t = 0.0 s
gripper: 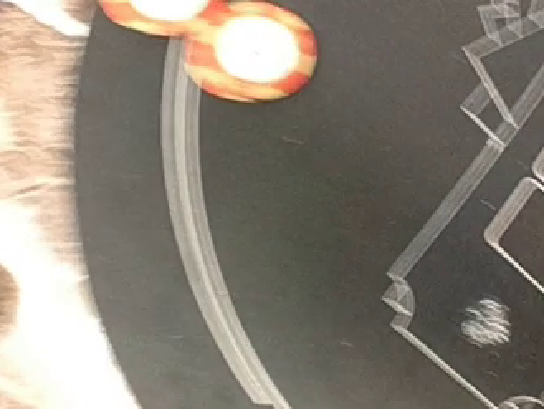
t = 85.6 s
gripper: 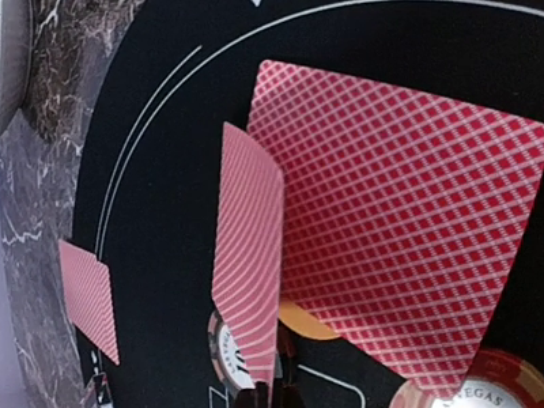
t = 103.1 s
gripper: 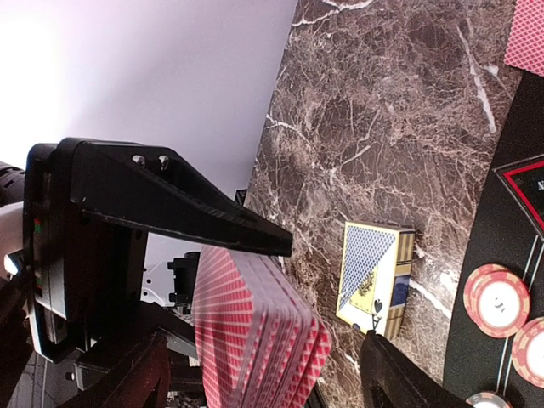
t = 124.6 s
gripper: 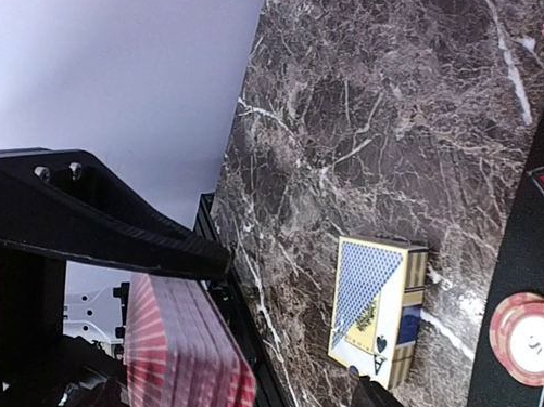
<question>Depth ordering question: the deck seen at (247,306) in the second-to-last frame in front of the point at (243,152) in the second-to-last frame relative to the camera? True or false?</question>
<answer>True.</answer>
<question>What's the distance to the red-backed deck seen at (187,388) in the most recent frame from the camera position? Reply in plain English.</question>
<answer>Around 69 mm.</answer>
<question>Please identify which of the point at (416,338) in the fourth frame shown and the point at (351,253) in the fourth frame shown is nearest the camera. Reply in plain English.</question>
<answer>The point at (416,338) in the fourth frame shown, by the look of it.</answer>
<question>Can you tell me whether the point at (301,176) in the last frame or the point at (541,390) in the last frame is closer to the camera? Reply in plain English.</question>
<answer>The closer one is the point at (541,390) in the last frame.</answer>
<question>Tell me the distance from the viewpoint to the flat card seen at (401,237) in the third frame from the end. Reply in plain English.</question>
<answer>Close to 100 mm.</answer>
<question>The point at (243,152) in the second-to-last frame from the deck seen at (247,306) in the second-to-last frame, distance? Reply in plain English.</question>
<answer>Just about 508 mm.</answer>
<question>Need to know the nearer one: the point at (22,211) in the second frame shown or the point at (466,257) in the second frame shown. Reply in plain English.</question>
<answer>Looks like the point at (466,257) in the second frame shown.</answer>
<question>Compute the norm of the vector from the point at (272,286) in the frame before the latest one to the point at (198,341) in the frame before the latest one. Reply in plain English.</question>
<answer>Close to 72 mm.</answer>
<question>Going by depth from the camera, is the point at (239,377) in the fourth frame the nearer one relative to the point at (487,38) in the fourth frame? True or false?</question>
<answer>True.</answer>
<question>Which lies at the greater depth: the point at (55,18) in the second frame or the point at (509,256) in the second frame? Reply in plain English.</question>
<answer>The point at (55,18) in the second frame, it's more distant.</answer>
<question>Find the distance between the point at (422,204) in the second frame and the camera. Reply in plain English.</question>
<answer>It's about 96 mm away.</answer>
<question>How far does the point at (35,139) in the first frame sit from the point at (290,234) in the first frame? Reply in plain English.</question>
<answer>Estimated: 112 mm.</answer>
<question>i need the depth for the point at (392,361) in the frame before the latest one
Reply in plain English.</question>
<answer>About 72 mm from the camera.</answer>
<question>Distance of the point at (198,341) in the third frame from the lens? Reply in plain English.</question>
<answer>That's 124 mm.</answer>
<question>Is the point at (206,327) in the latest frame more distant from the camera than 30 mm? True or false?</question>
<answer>True.</answer>
